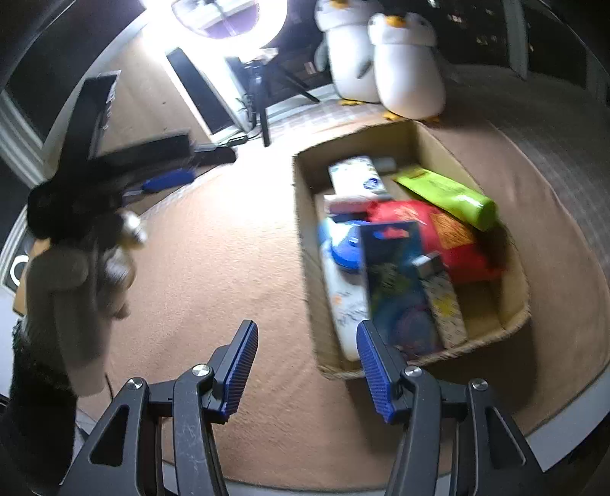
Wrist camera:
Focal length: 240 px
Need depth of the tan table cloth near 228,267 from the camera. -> Depth: 12.9 in.
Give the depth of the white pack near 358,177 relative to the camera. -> I'd say 10.4 in.
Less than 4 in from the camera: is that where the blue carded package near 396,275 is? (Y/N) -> N
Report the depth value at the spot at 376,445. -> The spot at 376,445 sits about 6.4 in away.
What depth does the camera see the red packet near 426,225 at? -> Roughly 7.2 in from the viewpoint.
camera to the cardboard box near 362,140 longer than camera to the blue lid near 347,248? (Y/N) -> Y
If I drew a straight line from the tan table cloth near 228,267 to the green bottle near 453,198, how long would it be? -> Best guess: 11.5 in.
